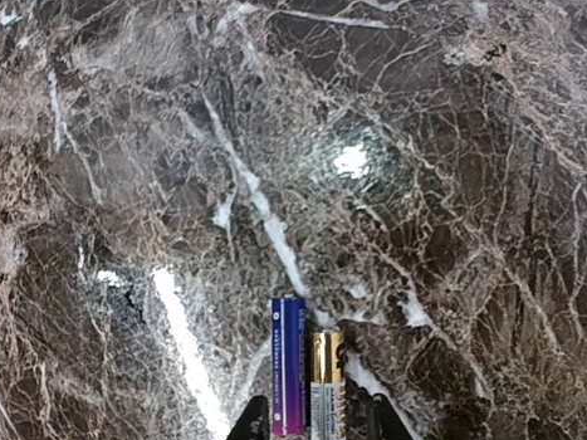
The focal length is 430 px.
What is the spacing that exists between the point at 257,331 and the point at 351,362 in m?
0.031

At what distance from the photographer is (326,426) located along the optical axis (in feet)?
0.384

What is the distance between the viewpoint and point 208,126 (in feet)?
0.512

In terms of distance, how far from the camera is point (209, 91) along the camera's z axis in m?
0.160

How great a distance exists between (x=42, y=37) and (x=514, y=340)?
0.255m

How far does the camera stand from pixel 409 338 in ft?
0.414

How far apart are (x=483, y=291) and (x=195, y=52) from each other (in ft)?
0.465

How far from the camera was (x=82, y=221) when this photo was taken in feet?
0.516

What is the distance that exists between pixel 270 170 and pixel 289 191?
0.034 feet

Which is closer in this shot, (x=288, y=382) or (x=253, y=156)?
(x=288, y=382)

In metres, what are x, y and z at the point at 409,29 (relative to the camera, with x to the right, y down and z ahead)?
(0.044, -0.073, 0.151)

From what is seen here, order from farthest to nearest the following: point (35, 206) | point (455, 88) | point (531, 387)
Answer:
point (35, 206), point (455, 88), point (531, 387)

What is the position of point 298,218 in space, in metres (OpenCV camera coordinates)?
(0.002, -0.001, 0.142)

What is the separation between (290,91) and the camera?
15.3cm

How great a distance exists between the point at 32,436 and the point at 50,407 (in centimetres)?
1.9

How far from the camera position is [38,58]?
0.612ft

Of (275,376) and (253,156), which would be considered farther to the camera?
(253,156)

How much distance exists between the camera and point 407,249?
133 millimetres

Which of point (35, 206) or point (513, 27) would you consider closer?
point (513, 27)

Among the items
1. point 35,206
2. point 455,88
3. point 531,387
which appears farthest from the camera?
point 35,206

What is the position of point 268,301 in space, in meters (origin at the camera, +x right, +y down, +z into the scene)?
(-0.008, 0.026, 0.137)

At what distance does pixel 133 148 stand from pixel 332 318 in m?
0.099

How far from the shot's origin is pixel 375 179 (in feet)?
0.458
